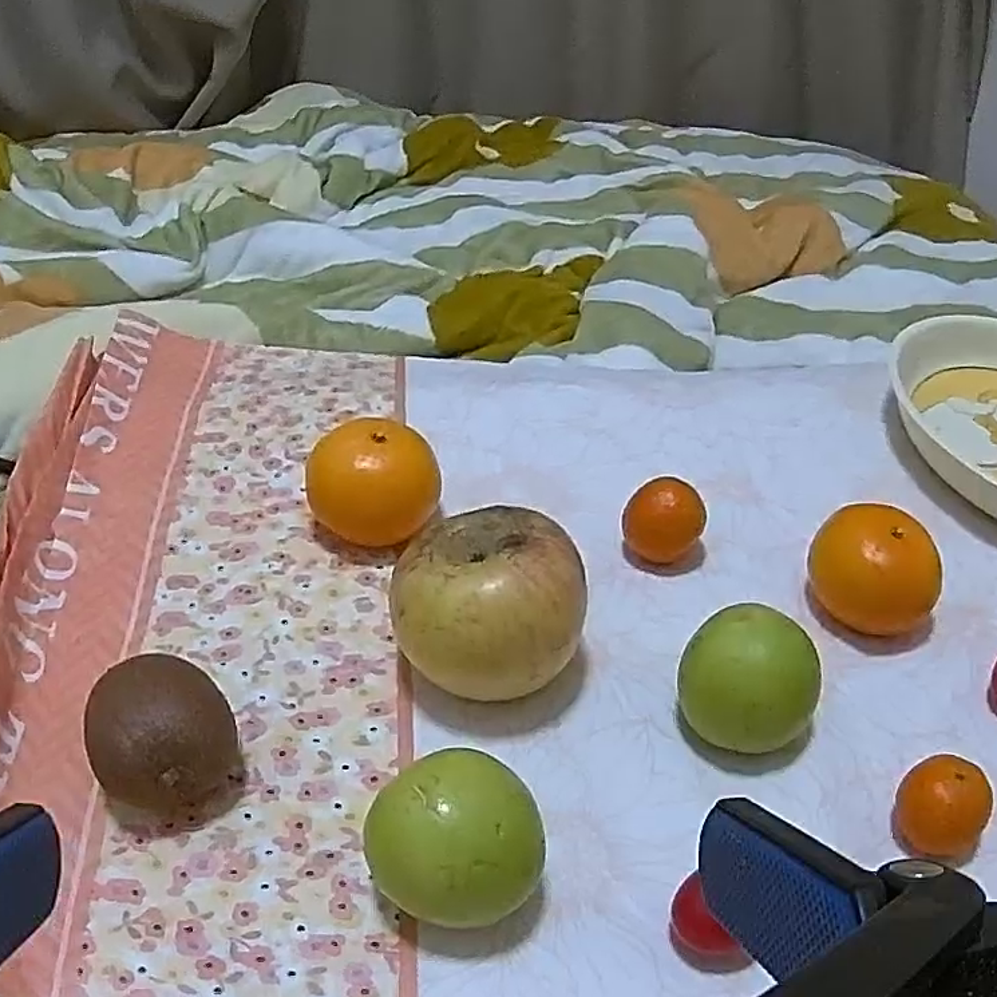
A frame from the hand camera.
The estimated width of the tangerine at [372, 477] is 5.7 centimetres.
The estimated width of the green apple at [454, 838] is 5.4 centimetres.
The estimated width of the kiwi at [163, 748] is 5.3 centimetres.
